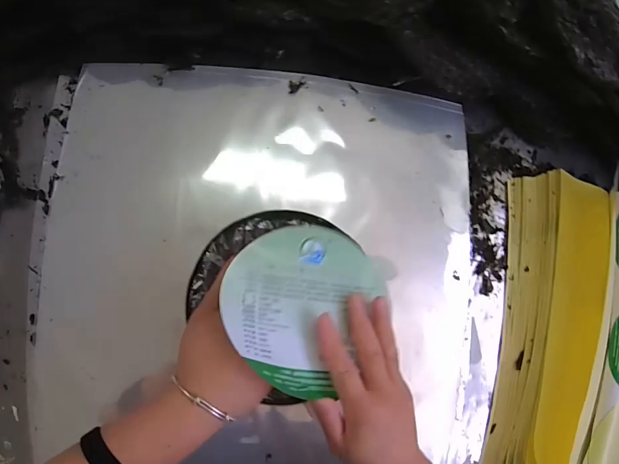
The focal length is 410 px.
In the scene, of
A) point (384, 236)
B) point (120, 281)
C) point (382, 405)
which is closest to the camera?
point (382, 405)

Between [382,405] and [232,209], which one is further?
[232,209]

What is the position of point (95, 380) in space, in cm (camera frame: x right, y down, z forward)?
(-22.5, 16.3, 37.3)

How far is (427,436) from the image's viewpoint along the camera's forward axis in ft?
1.46

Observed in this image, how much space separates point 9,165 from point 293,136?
351 mm

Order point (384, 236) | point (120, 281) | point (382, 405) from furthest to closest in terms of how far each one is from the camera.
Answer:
point (384, 236)
point (120, 281)
point (382, 405)

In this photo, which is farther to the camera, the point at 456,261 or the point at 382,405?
the point at 456,261

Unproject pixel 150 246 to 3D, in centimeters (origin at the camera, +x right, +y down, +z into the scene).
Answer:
(-16.5, 1.5, 40.1)

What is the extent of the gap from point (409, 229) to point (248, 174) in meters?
0.20

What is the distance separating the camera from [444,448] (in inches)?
17.66

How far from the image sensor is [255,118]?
443 millimetres

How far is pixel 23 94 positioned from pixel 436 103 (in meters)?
0.54

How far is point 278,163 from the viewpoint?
442mm

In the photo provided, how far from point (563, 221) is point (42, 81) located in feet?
2.39

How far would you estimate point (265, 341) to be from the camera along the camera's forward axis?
31.1 cm

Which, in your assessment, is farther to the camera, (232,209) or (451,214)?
(451,214)

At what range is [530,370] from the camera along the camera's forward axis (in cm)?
47.5

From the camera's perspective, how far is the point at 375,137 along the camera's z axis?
477 millimetres

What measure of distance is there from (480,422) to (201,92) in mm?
548

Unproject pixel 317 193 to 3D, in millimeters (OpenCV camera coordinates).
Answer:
(9, -43, 449)

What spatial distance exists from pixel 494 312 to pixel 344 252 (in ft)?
0.87

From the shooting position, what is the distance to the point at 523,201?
1.690 feet

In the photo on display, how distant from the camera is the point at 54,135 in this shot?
15.85 inches
